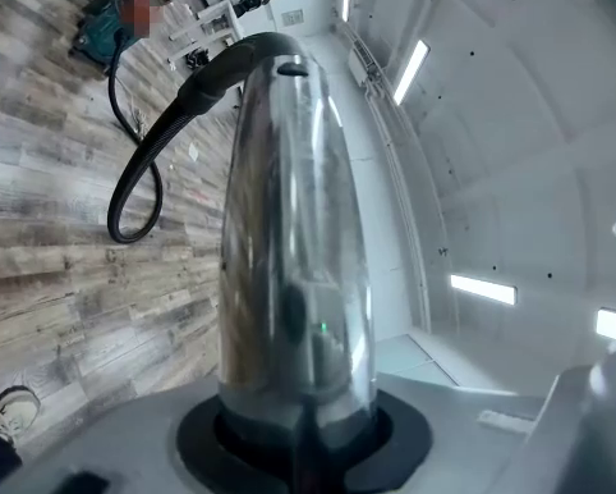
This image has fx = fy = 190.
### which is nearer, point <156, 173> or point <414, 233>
point <156, 173>

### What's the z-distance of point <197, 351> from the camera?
1.01 m

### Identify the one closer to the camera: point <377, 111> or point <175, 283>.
point <175, 283>

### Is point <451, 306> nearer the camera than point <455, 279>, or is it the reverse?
point <455, 279>

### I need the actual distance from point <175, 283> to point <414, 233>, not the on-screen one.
3.69 m

